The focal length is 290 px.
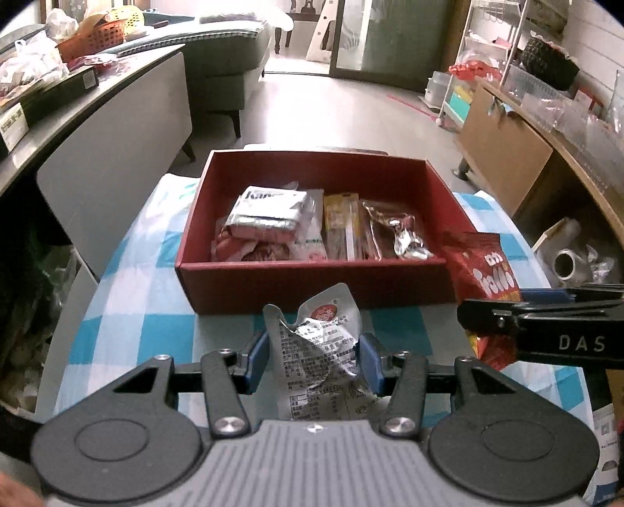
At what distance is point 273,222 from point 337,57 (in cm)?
176.2

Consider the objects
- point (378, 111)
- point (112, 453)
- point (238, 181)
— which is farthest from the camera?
point (378, 111)

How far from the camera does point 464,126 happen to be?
0.798 metres

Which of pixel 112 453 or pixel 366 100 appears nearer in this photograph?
pixel 112 453

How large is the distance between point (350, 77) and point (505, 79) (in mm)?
1123

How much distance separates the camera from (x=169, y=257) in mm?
286

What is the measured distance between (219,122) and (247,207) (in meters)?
0.974

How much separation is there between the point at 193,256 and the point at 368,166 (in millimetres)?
238

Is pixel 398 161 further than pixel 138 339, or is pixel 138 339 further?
pixel 398 161

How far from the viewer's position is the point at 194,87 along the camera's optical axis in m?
0.730

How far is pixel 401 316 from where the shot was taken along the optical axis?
272 mm

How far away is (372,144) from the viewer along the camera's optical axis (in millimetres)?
1010

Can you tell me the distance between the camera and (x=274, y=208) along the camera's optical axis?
0.254 metres

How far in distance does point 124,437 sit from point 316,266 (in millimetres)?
177

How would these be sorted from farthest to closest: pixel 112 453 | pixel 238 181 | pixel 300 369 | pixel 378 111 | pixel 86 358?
pixel 378 111, pixel 238 181, pixel 86 358, pixel 300 369, pixel 112 453

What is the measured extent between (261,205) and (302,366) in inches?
6.51

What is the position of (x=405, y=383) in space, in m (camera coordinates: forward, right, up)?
(0.080, 0.027, -0.034)

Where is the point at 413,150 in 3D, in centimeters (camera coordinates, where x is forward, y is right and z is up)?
(102.0, 38.8, 47.5)

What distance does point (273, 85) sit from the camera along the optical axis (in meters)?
1.349

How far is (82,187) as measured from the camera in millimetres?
320

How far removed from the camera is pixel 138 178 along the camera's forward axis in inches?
19.59

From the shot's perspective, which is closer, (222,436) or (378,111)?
(222,436)

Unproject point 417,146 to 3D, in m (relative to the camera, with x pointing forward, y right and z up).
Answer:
(1.043, 0.416, 0.504)
